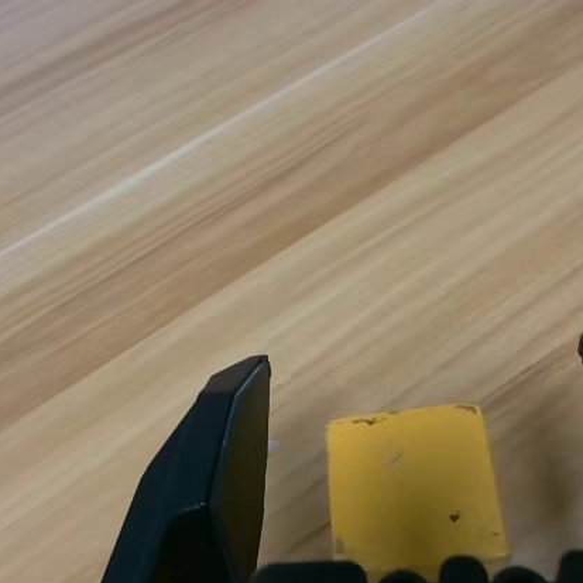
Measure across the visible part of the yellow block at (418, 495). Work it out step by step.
Actual span ~ 3.9 cm
Opposite edges: (331, 507), (496, 485)
Span in pixels = sqrt((496 - 331)**2 + (507 - 485)**2) = 166 px
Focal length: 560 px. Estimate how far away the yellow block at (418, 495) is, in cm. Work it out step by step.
Depth = focal length * actual span / span in pixels = 560 * 3.9 / 166 = 13.2 cm
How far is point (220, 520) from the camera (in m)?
0.080
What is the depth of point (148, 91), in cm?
29.0
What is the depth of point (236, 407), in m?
0.100
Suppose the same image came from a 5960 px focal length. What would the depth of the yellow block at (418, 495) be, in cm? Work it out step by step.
Depth = focal length * actual span / span in pixels = 5960 * 3.9 / 166 = 140.0 cm
